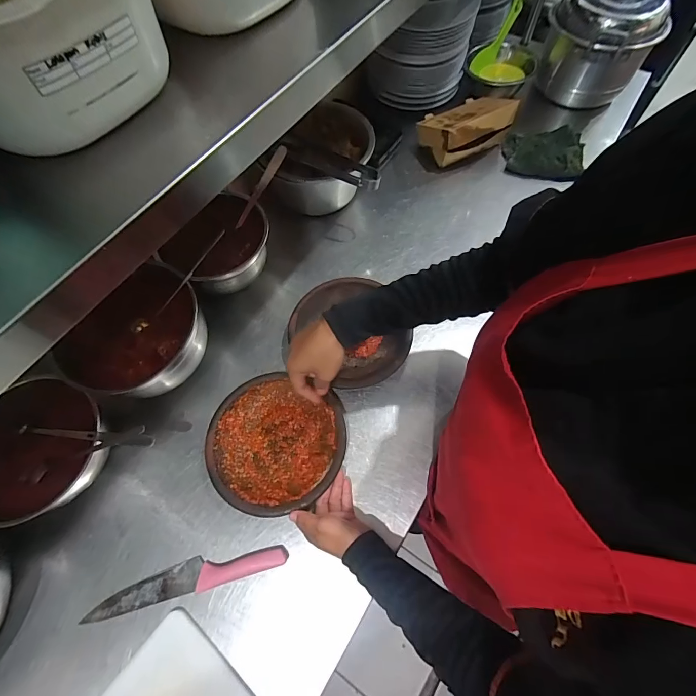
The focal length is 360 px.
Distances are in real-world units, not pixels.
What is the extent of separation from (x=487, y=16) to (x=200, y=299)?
0.90 m

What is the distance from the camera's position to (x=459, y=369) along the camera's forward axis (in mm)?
585

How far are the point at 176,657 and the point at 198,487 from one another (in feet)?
0.64

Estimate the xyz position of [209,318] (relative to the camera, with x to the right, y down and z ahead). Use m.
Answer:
(-0.247, -0.052, 0.644)

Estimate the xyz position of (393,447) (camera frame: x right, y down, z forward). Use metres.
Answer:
(0.069, 0.150, 0.544)

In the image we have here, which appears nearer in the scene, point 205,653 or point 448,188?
point 205,653

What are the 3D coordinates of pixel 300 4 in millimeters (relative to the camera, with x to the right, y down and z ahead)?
(-48, -347, 363)

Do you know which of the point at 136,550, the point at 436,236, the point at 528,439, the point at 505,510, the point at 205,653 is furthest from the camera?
the point at 436,236

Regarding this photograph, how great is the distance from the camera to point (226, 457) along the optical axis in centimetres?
52.3

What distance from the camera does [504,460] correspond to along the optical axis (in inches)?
8.70

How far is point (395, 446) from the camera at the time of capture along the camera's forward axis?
0.54m

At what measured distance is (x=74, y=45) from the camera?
233 mm

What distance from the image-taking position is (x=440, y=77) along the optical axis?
0.78m

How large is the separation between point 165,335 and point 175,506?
0.26 metres

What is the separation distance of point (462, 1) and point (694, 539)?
3.069 ft

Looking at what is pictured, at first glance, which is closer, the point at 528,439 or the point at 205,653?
the point at 528,439

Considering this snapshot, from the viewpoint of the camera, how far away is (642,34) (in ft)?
2.24

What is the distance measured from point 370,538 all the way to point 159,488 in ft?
1.05

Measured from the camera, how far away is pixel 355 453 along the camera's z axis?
54.1 cm

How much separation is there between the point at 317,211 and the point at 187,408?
17.86 inches

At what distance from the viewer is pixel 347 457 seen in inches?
21.20

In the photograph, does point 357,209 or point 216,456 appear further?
point 357,209

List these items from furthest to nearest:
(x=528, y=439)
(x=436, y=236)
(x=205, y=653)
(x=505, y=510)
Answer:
(x=436, y=236)
(x=205, y=653)
(x=505, y=510)
(x=528, y=439)
